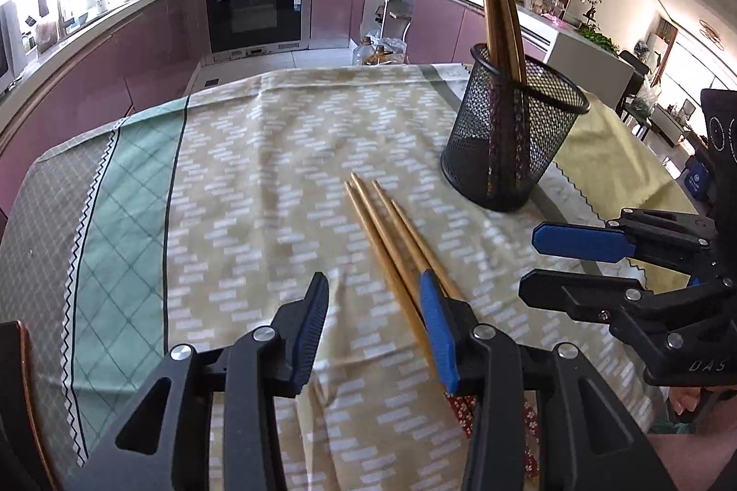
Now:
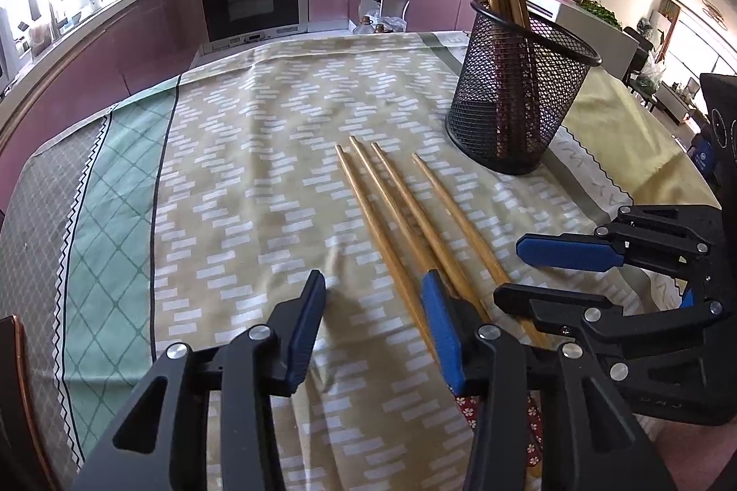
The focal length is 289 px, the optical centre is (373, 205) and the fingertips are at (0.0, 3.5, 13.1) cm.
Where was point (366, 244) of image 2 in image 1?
[365, 275]
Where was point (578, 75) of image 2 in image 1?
[568, 119]
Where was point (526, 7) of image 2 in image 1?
[523, 44]
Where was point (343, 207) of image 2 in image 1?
[345, 241]
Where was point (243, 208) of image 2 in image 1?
[252, 237]
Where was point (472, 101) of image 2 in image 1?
[467, 139]
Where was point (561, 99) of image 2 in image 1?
[551, 141]
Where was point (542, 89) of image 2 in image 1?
[533, 134]
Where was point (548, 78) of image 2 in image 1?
[539, 125]
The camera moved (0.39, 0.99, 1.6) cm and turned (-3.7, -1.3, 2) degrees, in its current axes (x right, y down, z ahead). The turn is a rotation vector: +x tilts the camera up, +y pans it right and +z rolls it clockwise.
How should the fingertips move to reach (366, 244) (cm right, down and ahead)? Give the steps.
In image 1: (365, 275)
Lens distortion: too large to triangulate
Estimated depth ≈ 14.3 cm
Right of the camera = (x - centre x) × depth / focal length = (366 - 373) × 14.3 / 289 = -0.3 cm
Down from the camera = (y - centre y) × depth / focal length = (244 - 205) × 14.3 / 289 = 1.9 cm
Offset = (right, down, depth) - fingertips = (-0.3, 1.9, 14.3) - (0.0, 3.5, 13.1) = (-0.3, -1.6, 1.2) cm
Between the fingers? no
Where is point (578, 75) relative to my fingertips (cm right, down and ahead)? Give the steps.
In image 1: (568, 119)
Lens distortion: too large to triangulate
Estimated depth ≈ 11.8 cm
Right of the camera ≈ 11.4 cm
Down from the camera ≈ -7.2 cm
Offset = (right, down, depth) - fingertips = (11.4, -7.2, 11.8) - (0.0, 3.5, 13.1) = (11.4, -10.7, -1.3) cm
Between the fingers? no
